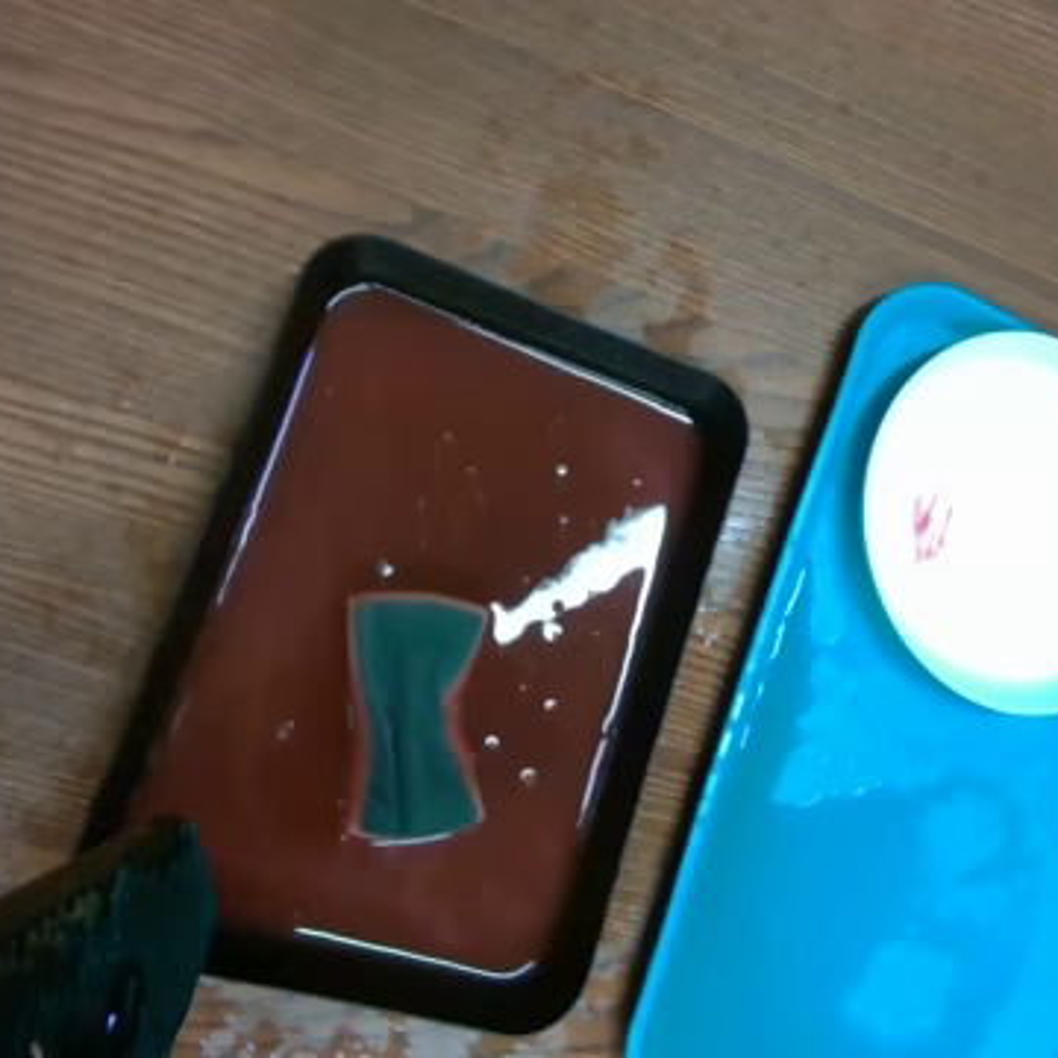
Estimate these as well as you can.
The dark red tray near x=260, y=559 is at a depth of 37 cm.
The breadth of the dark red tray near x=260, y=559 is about 20 cm.
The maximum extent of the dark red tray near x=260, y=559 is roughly 29 cm.
